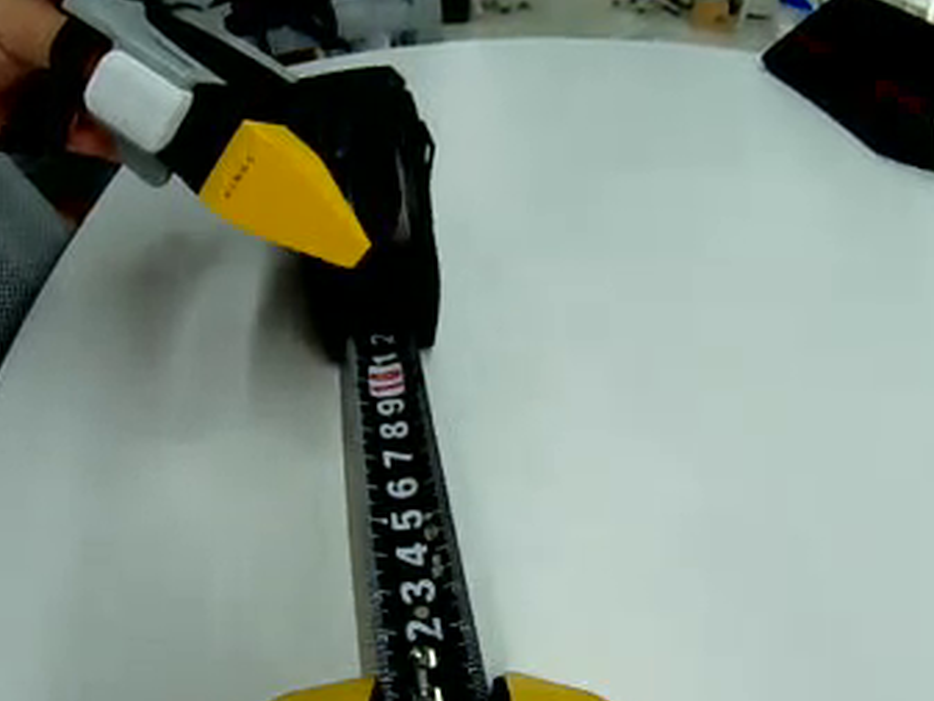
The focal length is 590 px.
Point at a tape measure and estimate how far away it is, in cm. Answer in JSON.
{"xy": [422, 638], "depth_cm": 12.0}
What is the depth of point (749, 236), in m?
0.248
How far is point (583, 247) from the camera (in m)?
0.246
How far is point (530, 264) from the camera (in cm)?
24.1
